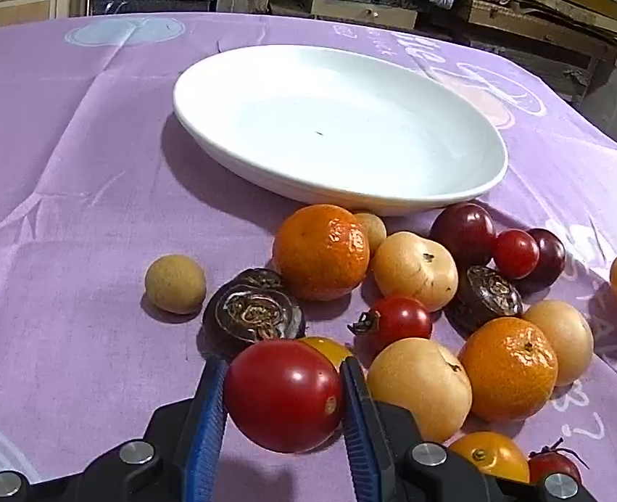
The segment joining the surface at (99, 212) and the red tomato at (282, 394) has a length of 7 inches.
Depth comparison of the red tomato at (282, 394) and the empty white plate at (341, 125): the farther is the empty white plate.
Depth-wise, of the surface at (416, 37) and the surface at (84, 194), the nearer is the surface at (84, 194).
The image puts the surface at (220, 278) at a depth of 9 inches.
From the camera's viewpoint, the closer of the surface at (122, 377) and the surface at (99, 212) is the surface at (122, 377).
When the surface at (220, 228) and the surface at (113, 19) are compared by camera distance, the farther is the surface at (113, 19).
